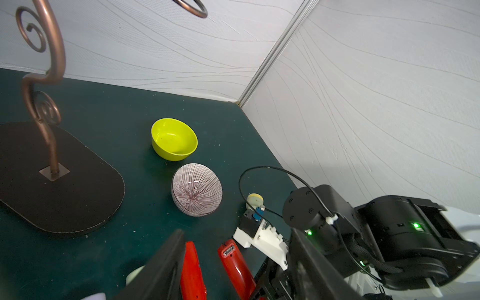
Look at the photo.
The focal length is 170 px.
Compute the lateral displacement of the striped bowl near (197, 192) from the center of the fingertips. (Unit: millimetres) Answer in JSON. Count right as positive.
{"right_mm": -92}
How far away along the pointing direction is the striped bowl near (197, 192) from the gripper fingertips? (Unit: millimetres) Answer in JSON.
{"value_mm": 241}
